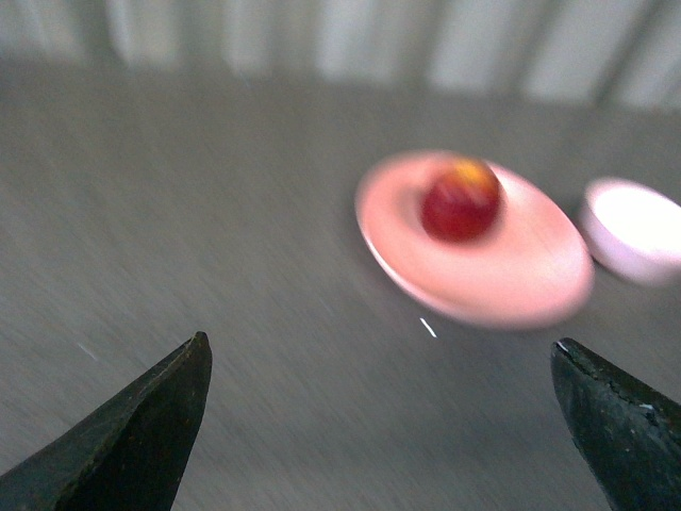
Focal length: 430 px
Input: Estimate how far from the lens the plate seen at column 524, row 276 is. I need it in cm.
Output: 40.0 cm.
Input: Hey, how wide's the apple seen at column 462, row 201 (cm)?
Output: 6.9 cm.
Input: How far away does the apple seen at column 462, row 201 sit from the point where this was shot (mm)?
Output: 374 mm.
